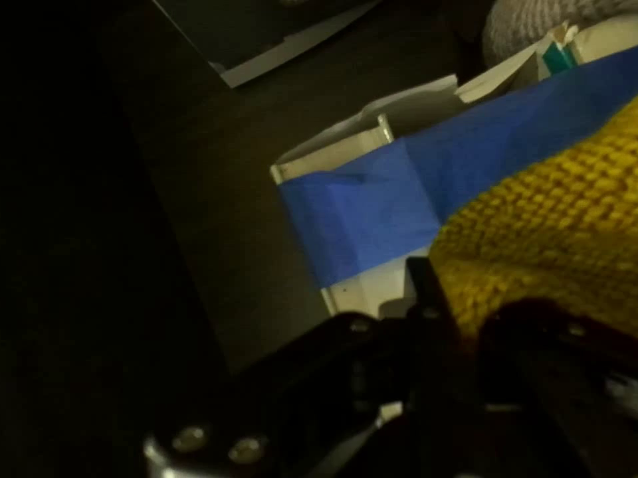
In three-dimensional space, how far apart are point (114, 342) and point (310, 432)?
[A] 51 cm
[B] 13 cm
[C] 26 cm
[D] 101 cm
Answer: [C] 26 cm
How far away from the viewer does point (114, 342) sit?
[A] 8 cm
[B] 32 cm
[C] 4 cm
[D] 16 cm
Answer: [B] 32 cm
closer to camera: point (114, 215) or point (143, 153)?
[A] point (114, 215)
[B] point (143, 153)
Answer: [A] point (114, 215)
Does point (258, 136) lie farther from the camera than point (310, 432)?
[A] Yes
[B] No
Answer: [A] Yes
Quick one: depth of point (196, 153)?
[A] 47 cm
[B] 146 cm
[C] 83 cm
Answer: [A] 47 cm
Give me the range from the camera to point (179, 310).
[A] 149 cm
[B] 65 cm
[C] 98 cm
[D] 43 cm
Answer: [D] 43 cm
